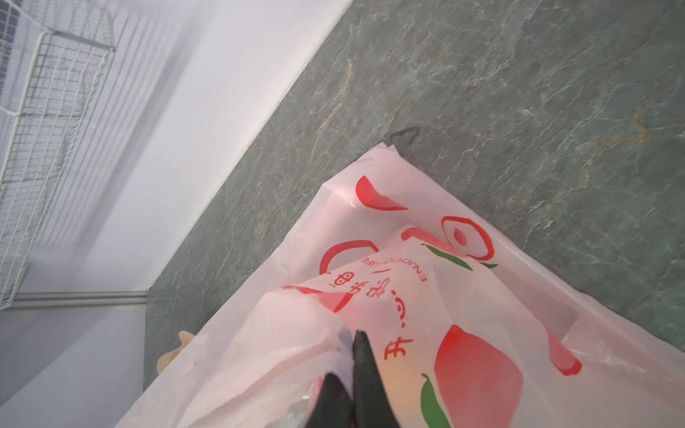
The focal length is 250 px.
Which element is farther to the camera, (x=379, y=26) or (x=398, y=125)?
(x=379, y=26)

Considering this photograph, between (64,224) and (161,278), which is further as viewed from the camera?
(161,278)

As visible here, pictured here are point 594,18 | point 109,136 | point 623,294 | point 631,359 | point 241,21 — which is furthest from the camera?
point 109,136

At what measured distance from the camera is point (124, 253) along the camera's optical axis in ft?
2.306

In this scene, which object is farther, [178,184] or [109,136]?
[178,184]

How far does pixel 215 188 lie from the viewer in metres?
0.645

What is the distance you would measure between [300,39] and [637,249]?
556mm

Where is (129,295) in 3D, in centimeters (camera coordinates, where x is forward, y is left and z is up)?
(81.6, 66.6, -23.6)

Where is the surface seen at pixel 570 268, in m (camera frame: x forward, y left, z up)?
(0.195, -0.182, -0.040)

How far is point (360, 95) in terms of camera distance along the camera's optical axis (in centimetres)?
38.1

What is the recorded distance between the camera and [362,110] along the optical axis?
372mm

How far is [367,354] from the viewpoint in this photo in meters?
0.082

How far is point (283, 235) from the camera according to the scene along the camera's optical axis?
434 mm

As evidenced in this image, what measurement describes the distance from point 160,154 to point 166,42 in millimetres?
222

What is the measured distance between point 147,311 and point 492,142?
97.4 cm

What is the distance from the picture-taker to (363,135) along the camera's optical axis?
36.3 centimetres

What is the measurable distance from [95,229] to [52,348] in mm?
322

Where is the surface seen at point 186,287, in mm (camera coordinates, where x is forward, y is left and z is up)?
(638, 382, -169)

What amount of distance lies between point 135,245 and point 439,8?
85.5cm

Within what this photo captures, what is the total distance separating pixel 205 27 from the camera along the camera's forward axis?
43.0 centimetres

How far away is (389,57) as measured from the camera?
0.359m

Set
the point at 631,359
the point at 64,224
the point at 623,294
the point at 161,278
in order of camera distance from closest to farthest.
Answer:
the point at 631,359, the point at 623,294, the point at 64,224, the point at 161,278

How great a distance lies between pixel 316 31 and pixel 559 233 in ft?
1.663
